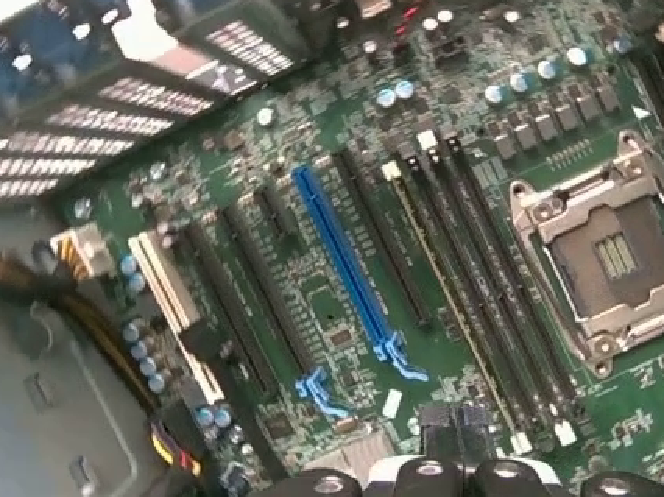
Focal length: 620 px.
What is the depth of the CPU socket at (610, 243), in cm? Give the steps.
Physical size ≈ 8.3 cm
Edge pixels: (579, 177), (654, 336)
Size in pixels = √((654 - 579)² + (336 - 177)²) = 176 px
Depth = focal length · physical size / size in pixels = 620 · 8.3 / 176 = 29.2 cm
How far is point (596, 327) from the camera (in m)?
0.288
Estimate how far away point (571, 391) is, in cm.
29.0
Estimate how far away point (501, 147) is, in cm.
28.1
